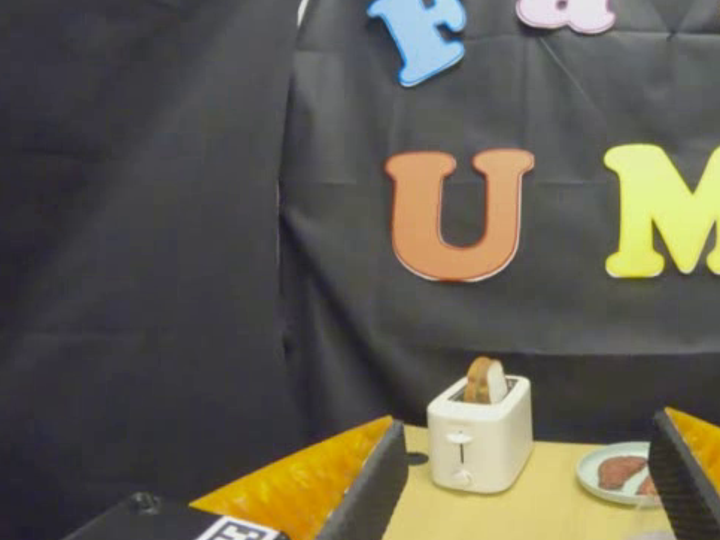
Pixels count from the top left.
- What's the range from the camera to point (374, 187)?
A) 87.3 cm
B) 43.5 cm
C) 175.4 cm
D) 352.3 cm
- A
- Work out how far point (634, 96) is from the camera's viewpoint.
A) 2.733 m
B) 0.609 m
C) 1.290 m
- B
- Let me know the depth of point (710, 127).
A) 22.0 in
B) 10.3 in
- A
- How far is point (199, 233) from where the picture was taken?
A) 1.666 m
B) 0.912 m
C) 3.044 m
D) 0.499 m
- B
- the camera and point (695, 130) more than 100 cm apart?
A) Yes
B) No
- B
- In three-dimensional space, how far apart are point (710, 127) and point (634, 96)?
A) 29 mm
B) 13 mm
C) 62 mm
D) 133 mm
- D
